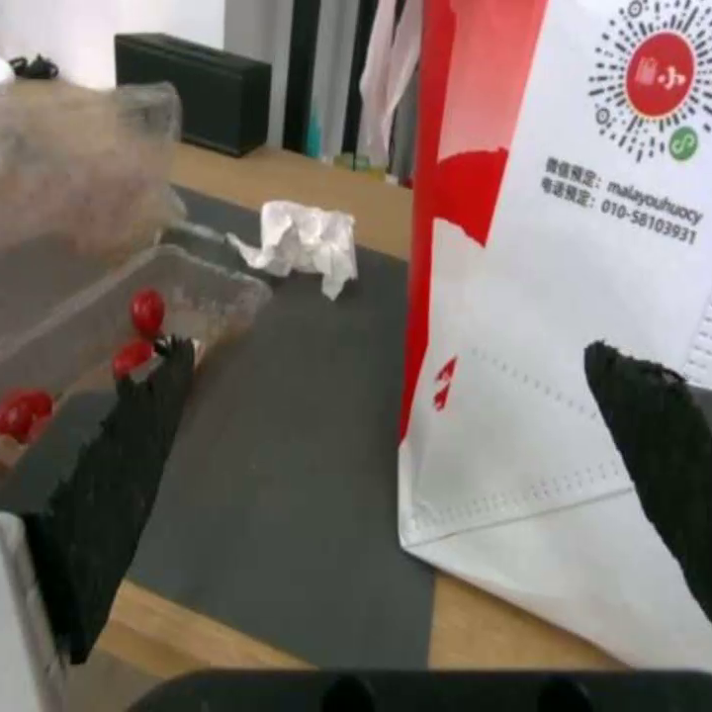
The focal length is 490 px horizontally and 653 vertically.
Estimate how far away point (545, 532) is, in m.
0.226
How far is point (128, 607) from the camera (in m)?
0.216
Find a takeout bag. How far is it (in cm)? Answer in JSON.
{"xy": [621, 169], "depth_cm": 18.3}
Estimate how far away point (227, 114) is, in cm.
70.5
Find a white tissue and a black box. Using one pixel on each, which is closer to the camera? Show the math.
White tissue: pixel (305, 238), depth ≈ 46.1 cm
Black box: pixel (222, 87), depth ≈ 69.1 cm
Comparison: 46.1 < 69.1
Closer to the camera: white tissue
